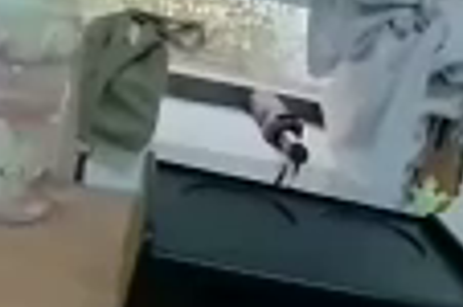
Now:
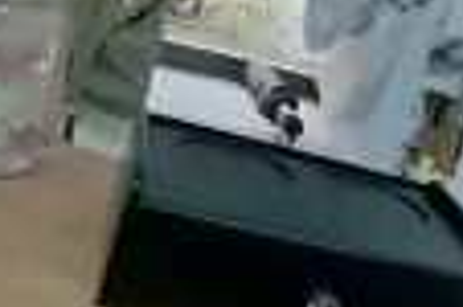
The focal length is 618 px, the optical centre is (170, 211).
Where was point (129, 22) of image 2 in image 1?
[135, 60]
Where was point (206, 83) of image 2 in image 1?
[213, 113]
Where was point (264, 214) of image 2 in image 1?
[268, 257]
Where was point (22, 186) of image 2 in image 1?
[40, 233]
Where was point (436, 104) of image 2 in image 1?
[438, 126]
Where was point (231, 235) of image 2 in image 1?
[237, 280]
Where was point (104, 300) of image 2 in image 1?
out of view
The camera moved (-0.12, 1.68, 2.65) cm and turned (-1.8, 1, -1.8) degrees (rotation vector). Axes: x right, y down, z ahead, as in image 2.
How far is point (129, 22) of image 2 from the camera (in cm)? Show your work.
Match in image 1: (135, 60)
Lens distortion: too large to triangulate
Depth ≈ 83.6 cm
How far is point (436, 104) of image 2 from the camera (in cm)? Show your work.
Match in image 1: (438, 126)
Lens distortion: too large to triangulate
Depth ≈ 102.0 cm
